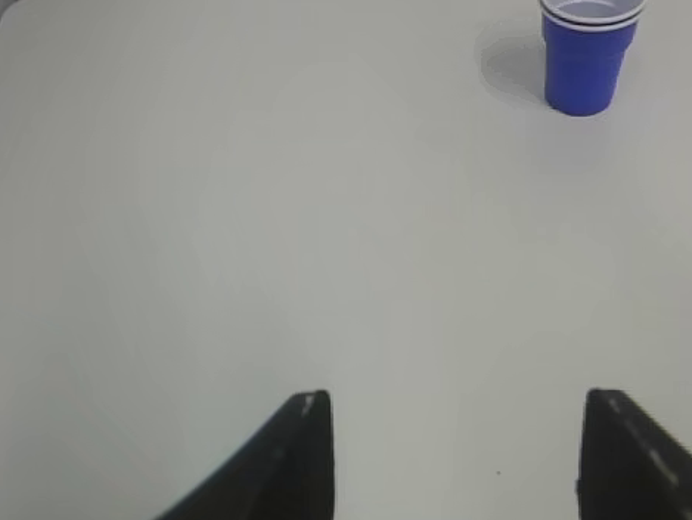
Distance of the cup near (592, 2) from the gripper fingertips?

About 42.4 centimetres

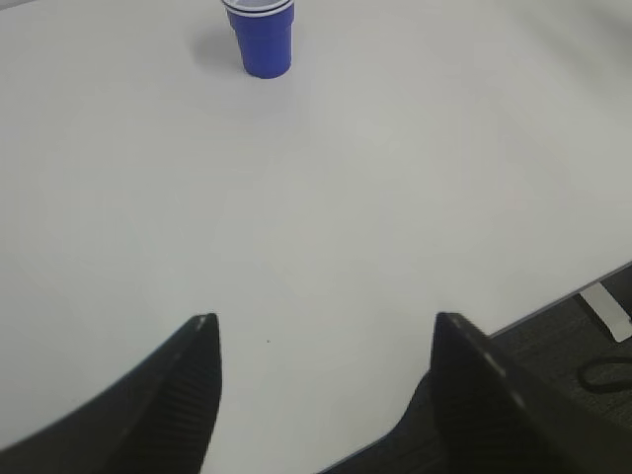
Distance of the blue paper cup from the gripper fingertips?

About 23.4 centimetres

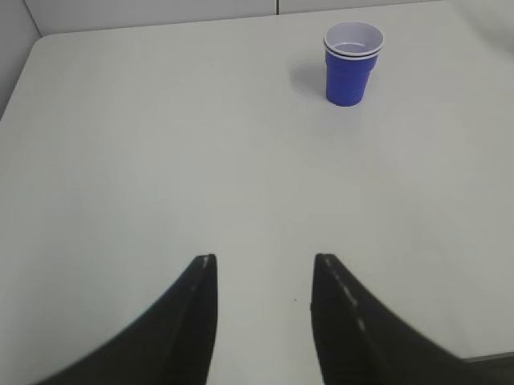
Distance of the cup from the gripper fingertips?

About 43.1 centimetres

